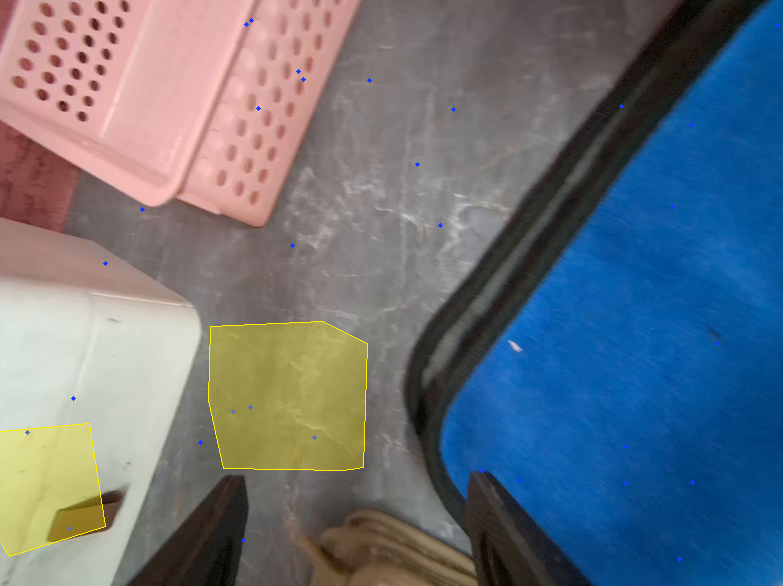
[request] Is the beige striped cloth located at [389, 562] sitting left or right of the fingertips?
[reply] right
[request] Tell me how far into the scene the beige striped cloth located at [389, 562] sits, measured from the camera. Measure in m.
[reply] 0.17 m
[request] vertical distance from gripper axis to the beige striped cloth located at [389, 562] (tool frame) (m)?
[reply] 0.10 m down
